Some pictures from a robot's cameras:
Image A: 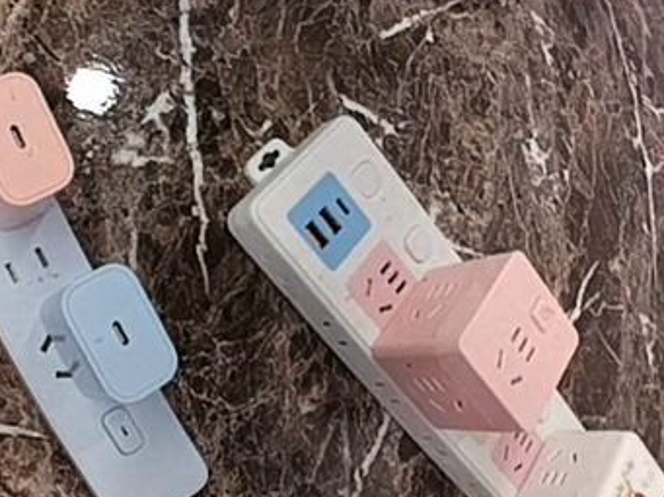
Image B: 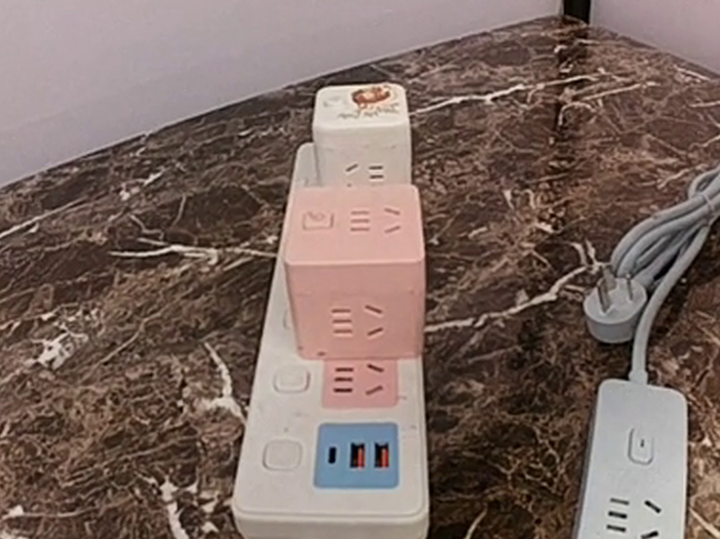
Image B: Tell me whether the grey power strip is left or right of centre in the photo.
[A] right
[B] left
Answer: A
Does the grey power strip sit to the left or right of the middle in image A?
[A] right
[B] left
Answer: B
